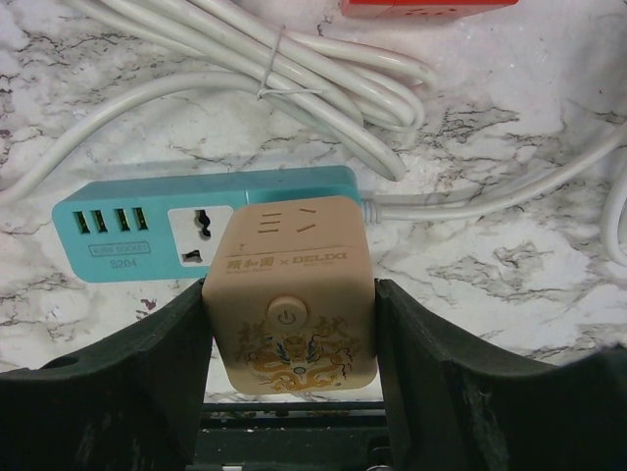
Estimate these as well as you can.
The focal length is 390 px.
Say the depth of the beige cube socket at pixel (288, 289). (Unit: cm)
11.8 cm.

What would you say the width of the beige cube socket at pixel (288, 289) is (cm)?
roughly 5.4 cm

